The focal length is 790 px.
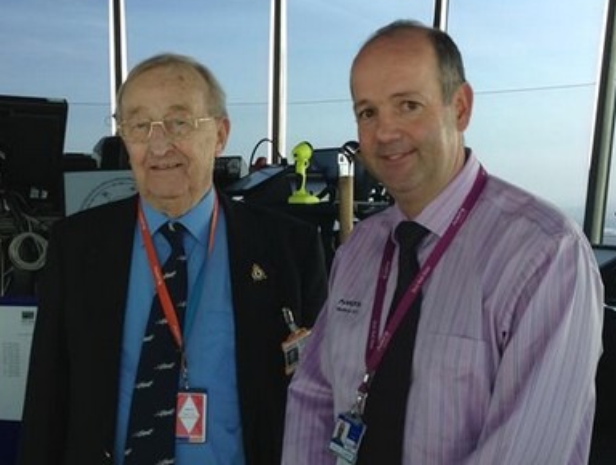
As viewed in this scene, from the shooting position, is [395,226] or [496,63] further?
[496,63]

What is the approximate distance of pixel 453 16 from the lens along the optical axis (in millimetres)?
7410

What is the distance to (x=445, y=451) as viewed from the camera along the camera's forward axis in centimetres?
115

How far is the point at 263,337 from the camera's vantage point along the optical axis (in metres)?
1.51

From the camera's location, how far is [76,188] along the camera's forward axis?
8.46ft

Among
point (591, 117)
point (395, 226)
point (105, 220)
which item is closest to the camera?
point (395, 226)

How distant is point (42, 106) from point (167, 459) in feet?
5.05

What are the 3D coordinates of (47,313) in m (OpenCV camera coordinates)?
(-0.51, 0.16, 1.52)

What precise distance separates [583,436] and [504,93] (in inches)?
230

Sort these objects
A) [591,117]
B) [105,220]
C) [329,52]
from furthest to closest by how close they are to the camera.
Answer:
[329,52], [591,117], [105,220]

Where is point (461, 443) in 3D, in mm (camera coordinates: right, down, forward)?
(222, 307, 1153)

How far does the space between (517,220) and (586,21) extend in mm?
5871

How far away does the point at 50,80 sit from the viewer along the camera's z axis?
8.08 meters

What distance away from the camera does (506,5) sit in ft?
22.0

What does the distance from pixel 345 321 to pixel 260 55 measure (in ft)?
24.0

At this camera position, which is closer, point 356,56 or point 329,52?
point 356,56

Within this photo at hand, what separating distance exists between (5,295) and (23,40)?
6250 mm

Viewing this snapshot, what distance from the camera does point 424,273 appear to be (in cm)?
123

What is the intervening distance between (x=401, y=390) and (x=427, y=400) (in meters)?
0.04

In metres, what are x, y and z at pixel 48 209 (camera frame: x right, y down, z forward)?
(-0.88, -0.08, 2.67)

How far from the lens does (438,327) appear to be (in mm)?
1172

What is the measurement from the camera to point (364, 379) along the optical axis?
1240mm
